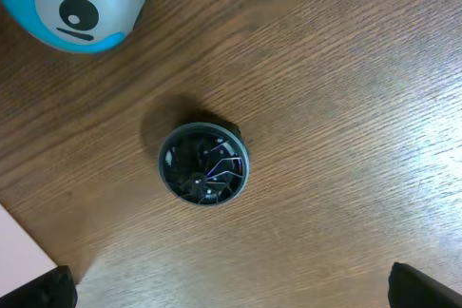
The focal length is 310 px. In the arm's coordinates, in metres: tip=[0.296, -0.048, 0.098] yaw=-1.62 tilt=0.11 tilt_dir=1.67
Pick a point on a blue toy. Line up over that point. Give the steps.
Blue toy: pixel (84, 27)
Where the gripper would land: (240, 167)
Offset right in the image ≈ -0.063 m
Offset up in the image ≈ 0.071 m
Image right, in the arm's axes = (cos(yaw), sin(yaw)) = (cos(-1.62), sin(-1.62)) = (-0.049, -0.999)
Image up, in the arm's axes = (-sin(yaw), cos(yaw)) = (0.999, -0.049)
Move = offset right × image right + offset up × image up = -0.063 × (-0.049, -0.999) + 0.071 × (0.999, -0.049) = (0.074, 0.059) m
New position = tip + move = (0.296, -0.048) + (0.074, 0.059) = (0.370, 0.011) m
Length of the move = √(0.074² + 0.059²) = 0.095 m
Lined up before moving (within 0.02 m)? 0.095 ≥ 0.02, so no
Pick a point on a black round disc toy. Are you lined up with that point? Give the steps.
Black round disc toy: pixel (203, 157)
Where the gripper would land: (240, 167)
Offset right in the image ≈ -0.020 m
Offset up in the image ≈ 0.006 m
Image right, in the arm's axes = (cos(yaw), sin(yaw)) = (cos(-1.62), sin(-1.62)) = (-0.049, -0.999)
Image up, in the arm's axes = (-sin(yaw), cos(yaw)) = (0.999, -0.049)
Move = offset right × image right + offset up × image up = -0.020 × (-0.049, -0.999) + 0.006 × (0.999, -0.049) = (0.007, 0.020) m
New position = tip + move = (0.296, -0.048) + (0.007, 0.020) = (0.303, -0.028) m
Length of the move = √(0.007² + 0.020²) = 0.021 m
Lined up (within 0.02 m)? 0.021 ≥ 0.02, so no
